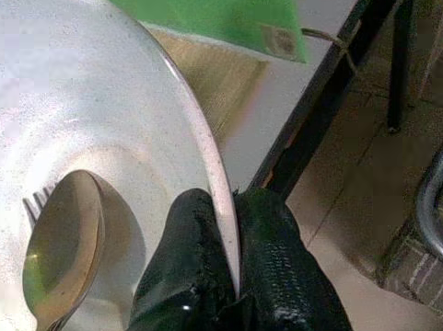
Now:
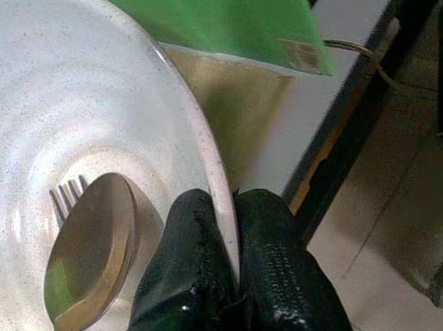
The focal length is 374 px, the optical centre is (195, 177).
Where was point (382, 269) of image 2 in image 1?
[333, 254]
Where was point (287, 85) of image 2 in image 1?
[262, 70]
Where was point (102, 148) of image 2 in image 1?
moved
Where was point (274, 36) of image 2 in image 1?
[253, 21]
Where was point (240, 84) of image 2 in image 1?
[216, 67]
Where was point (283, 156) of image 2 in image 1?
[256, 140]
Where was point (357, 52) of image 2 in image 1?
[330, 42]
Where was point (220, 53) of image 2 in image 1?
[196, 36]
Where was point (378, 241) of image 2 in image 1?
[330, 227]
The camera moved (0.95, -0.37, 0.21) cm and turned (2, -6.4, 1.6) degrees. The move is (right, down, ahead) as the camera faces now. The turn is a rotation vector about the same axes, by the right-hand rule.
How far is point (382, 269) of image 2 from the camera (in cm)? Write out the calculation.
In image 1: (333, 254)
Lens distortion: small
With the camera's turn undone = (333, 254) rotated by (-2, 6.4, -1.6) degrees = (387, 267)
Parallax in x = 387 − 382 = 5 px, too small to triangulate
Estimated depth ≈ 77.5 cm
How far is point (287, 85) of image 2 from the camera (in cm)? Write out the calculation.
In image 1: (262, 70)
Lens distortion: small
With the camera's turn undone = (262, 70) rotated by (-2, 6.4, -1.6) degrees = (302, 79)
Parallax in x = 302 − 287 = 15 px
Pixels from centre = 302 − 195 = 107 px
Depth = (focal length × move right − pixels from centre × move ahead) / parallax = (374 × 0.95 − 107 × 0.21) / 15 = (355.3 − 22.47) / 15 = 332.83 / 15 = 22.2 cm
